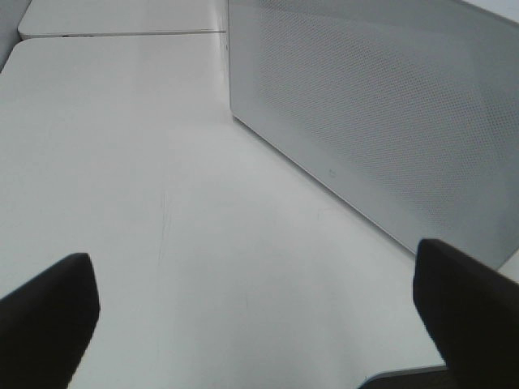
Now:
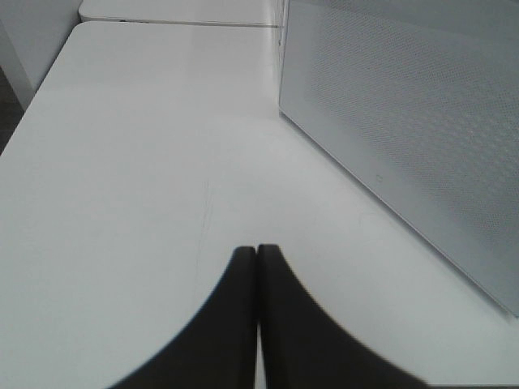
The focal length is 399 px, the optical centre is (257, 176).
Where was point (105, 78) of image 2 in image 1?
[48, 95]
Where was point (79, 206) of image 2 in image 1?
[27, 230]
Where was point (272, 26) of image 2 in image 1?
[220, 31]
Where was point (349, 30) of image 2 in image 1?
[290, 30]
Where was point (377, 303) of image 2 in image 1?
[342, 298]
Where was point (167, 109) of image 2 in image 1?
[117, 122]
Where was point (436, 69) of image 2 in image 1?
[375, 62]
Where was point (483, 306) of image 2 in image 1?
hidden
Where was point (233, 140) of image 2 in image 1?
[187, 148]
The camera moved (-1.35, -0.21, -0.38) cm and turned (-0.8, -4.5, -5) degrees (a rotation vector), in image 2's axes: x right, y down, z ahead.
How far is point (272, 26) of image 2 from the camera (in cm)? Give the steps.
In image 1: (220, 31)
Lens distortion: small
Without the rotation = (220, 31) rotated by (0.8, 4.5, 5) degrees = (264, 24)
Disparity in x = 264 - 272 = -8 px, too small to triangulate
Depth: about 70.5 cm
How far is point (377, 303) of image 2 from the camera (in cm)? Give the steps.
In image 1: (342, 298)
Lens distortion: small
Without the rotation = (342, 298) rotated by (0.8, 4.5, 5) degrees = (364, 303)
Disparity in x = 364 - 377 = -13 px
Pixels from centre = 364 - 257 = 107 px
Depth = (focal length * move right - pixels from centre * move ahead) / disparity = (399 * (-1.35) - 107 * (-0.38)) / (-13) = (-538.65 - (-40.66)) / (-13) = -497.99 / (-13) = 38.3 cm
